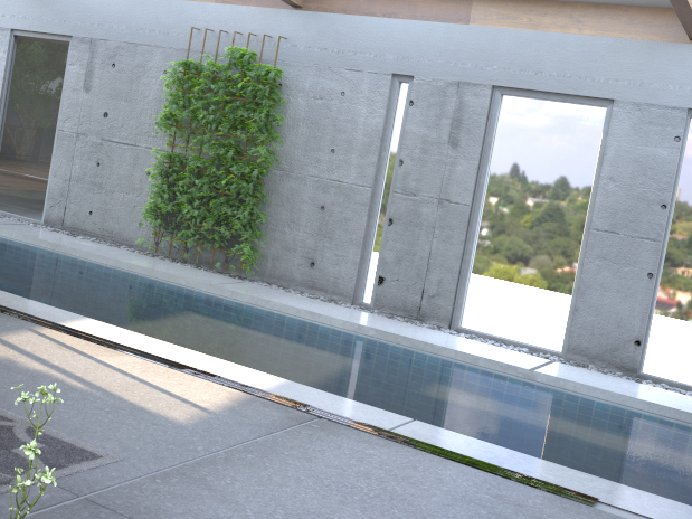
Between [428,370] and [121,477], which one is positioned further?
[428,370]

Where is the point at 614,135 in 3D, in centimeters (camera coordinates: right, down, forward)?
(248, -116, 942)

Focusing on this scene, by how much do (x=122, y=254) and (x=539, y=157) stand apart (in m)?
4.78

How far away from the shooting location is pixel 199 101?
11.2m

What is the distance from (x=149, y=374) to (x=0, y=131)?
7.93 meters

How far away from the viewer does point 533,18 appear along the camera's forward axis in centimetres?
982

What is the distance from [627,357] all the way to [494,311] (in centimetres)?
132

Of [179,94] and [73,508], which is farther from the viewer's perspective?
[179,94]

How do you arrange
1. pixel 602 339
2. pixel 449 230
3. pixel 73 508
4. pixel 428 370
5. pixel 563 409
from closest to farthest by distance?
pixel 73 508, pixel 563 409, pixel 428 370, pixel 602 339, pixel 449 230

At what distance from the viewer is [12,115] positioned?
12.9 m

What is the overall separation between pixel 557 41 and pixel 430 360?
334cm

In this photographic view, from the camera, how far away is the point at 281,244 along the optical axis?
36.1 ft

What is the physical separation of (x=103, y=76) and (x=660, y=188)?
22.1 feet

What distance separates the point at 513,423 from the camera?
7096 mm

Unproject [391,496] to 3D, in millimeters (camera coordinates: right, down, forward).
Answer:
(214, 1135, 4901)

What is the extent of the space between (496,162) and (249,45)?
320 cm

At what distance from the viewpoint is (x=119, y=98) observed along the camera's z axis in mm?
11995

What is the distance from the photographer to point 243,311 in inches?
373

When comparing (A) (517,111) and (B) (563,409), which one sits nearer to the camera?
(B) (563,409)

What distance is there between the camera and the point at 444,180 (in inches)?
400

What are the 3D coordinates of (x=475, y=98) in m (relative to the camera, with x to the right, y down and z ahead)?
(1.29, -1.61, 10.00)

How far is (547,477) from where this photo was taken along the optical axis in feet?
18.8

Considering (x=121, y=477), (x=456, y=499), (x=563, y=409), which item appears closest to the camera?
(x=121, y=477)
